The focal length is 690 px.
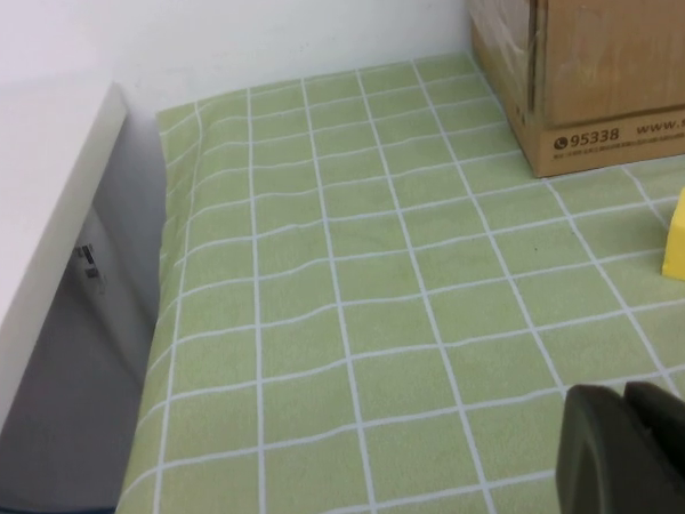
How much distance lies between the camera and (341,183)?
474mm

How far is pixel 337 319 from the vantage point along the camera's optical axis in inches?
14.79

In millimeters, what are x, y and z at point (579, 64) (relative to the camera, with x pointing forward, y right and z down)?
(387, 132, -107)

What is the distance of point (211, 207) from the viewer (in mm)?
477

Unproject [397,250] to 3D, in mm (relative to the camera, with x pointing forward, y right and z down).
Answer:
(411, 33, -4)

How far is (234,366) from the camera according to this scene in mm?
361

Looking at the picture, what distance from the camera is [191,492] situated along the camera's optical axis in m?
0.308

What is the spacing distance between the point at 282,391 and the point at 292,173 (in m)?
0.196

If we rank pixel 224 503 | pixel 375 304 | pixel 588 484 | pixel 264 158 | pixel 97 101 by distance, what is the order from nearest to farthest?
pixel 588 484, pixel 224 503, pixel 375 304, pixel 264 158, pixel 97 101

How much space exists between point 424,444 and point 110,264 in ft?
1.472

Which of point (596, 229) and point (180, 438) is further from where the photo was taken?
point (596, 229)

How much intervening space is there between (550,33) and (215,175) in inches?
9.97

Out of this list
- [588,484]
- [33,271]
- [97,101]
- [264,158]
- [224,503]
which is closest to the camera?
[588,484]

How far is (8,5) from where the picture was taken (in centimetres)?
57.7

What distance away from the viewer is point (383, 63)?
60.8 cm

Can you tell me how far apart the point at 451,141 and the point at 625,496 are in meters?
0.431

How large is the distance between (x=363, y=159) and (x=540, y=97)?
135mm

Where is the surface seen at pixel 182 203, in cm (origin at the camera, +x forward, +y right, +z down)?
(52.2, -12.1, -4.0)

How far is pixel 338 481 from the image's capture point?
30.2 centimetres

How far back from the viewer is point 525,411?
31.5 cm

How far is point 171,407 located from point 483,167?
0.254 metres

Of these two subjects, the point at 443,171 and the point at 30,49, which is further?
the point at 30,49

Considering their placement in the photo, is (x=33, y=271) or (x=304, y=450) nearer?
(x=304, y=450)
